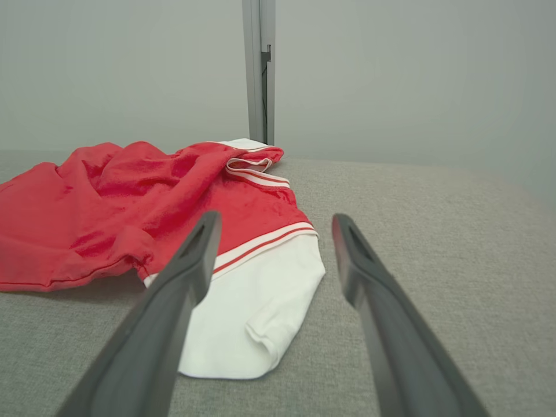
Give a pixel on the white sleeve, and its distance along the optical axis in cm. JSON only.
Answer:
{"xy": [252, 306], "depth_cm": 20.2}

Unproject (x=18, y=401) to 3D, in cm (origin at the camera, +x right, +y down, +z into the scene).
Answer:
(-15.1, 11.3, 15.7)

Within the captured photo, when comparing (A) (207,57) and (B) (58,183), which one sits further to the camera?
(A) (207,57)

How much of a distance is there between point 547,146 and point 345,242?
823mm

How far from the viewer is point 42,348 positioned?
0.181 meters

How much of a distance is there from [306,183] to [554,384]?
0.276 m

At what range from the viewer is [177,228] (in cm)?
25.5

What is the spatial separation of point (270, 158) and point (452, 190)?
0.241 metres

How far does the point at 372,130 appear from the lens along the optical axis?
2.211ft

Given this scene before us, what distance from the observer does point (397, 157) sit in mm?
699

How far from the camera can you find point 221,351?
17.8 centimetres

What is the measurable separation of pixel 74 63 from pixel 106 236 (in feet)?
2.192

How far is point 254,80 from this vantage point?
2.132 ft

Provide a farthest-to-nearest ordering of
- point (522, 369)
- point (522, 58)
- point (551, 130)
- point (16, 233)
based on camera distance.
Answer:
point (551, 130) → point (522, 58) → point (16, 233) → point (522, 369)

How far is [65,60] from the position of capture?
2.211 feet

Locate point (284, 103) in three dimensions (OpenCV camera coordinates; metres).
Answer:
(0.016, -0.250, 0.670)

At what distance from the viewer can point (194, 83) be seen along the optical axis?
666 mm

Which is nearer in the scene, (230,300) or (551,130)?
(230,300)
